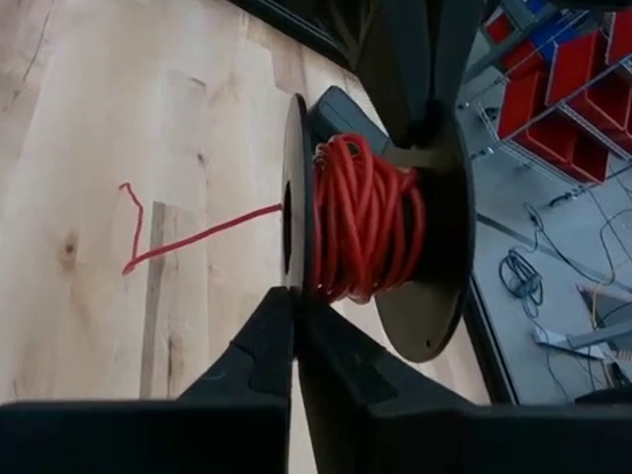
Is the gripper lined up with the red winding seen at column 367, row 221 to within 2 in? Yes
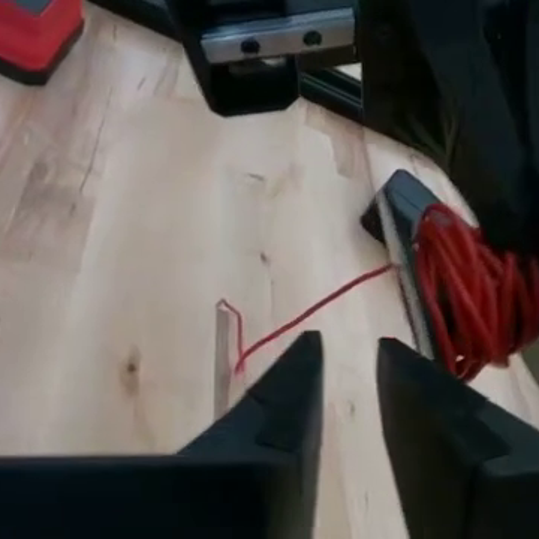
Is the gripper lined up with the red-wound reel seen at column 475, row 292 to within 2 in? Yes
